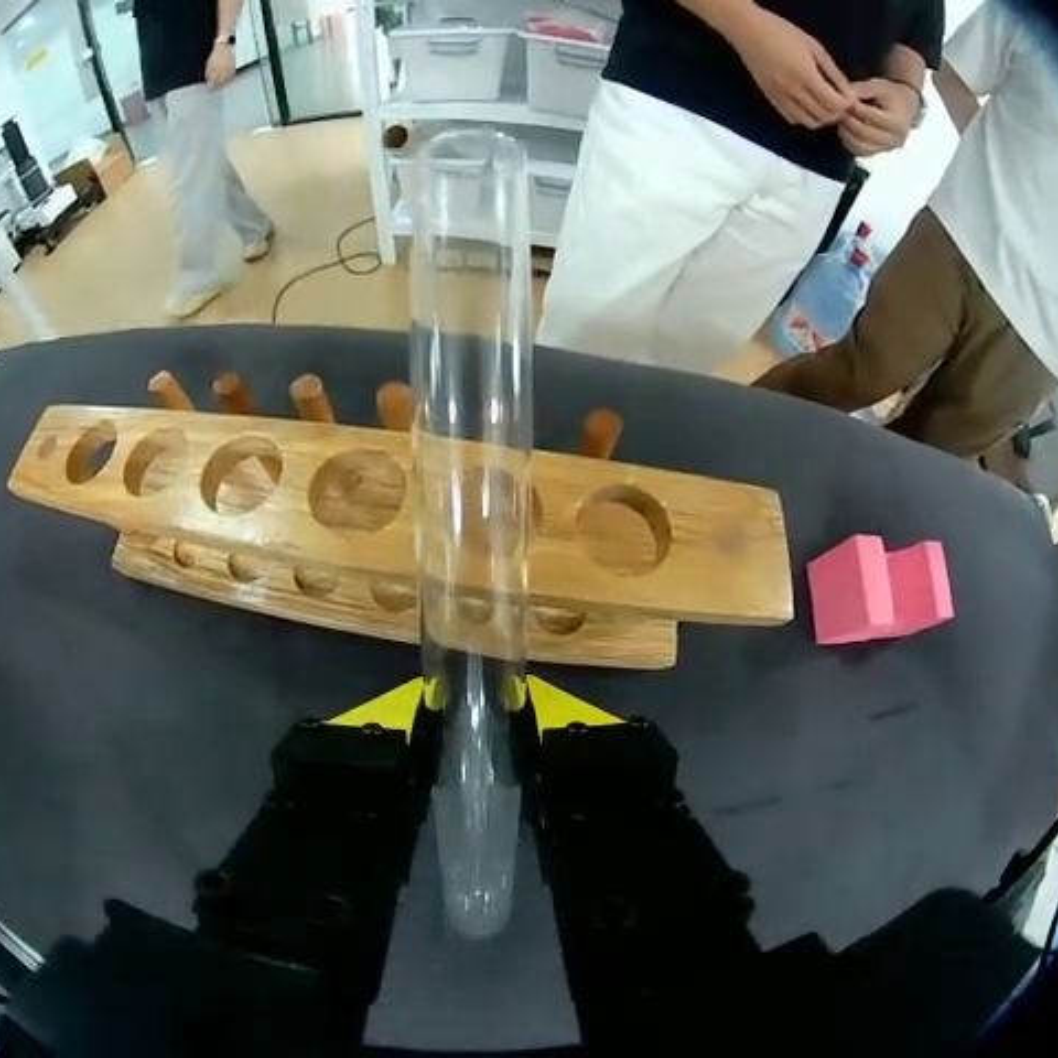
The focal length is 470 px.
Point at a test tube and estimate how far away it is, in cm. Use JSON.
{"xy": [470, 274], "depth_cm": 7.7}
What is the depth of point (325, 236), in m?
1.44
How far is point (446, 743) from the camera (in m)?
0.09
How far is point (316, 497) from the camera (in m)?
0.10
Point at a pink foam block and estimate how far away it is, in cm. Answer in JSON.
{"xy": [873, 594], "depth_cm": 14.5}
